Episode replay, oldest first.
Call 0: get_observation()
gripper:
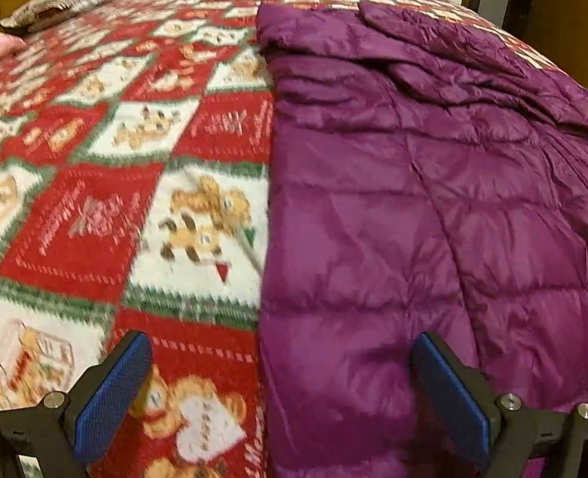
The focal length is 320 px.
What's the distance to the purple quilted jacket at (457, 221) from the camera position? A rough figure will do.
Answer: 14 cm.
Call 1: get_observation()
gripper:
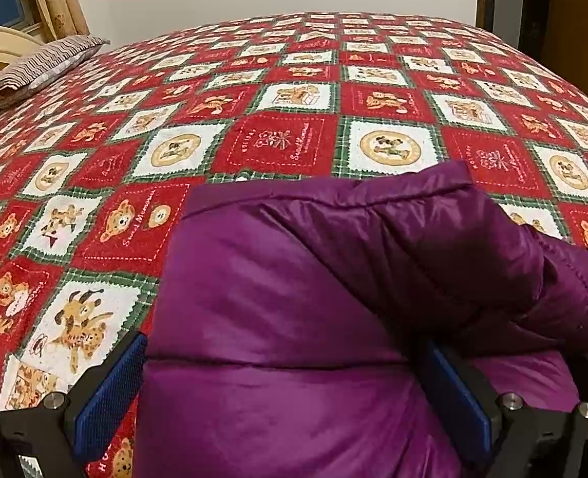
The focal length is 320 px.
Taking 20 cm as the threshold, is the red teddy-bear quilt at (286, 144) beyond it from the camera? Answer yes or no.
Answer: Yes.
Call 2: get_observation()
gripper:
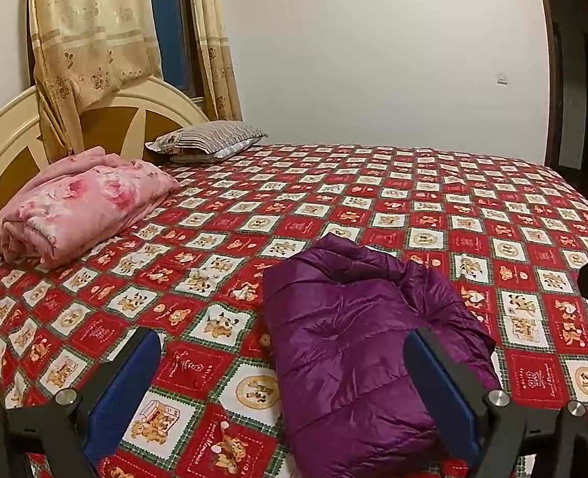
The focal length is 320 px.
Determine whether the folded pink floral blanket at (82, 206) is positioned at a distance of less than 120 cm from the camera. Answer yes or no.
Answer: Yes.
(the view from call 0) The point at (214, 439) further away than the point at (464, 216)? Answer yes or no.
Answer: No.
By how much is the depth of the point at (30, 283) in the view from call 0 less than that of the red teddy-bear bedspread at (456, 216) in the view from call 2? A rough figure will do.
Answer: 60 cm.
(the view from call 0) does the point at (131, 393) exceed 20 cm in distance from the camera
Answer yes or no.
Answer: No.
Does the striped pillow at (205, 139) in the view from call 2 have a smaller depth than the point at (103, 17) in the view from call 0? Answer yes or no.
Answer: No.
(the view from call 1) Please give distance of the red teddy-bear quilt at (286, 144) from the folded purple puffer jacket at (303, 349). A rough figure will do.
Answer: 20 cm.
